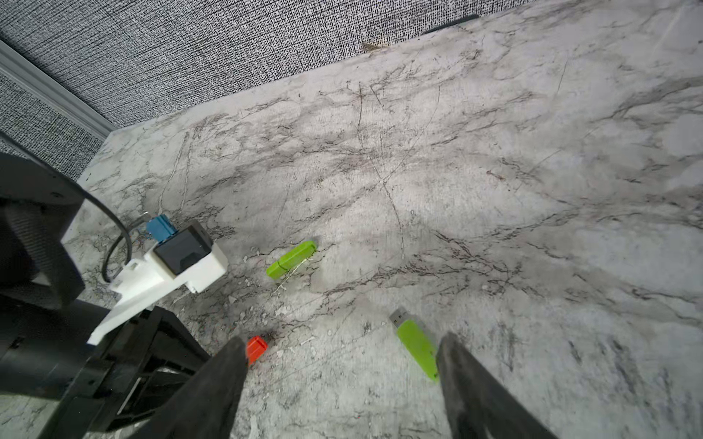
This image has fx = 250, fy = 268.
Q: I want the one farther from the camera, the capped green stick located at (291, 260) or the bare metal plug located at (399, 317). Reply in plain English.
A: the capped green stick
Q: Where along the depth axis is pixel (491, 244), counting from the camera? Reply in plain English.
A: The depth is 0.235 m.
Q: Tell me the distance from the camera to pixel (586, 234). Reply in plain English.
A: The depth is 0.213 m.
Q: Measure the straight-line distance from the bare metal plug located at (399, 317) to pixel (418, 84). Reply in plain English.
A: Around 0.317 m, point to point.
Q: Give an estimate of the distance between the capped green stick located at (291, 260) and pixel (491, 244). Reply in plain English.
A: Looks like 0.209 m.
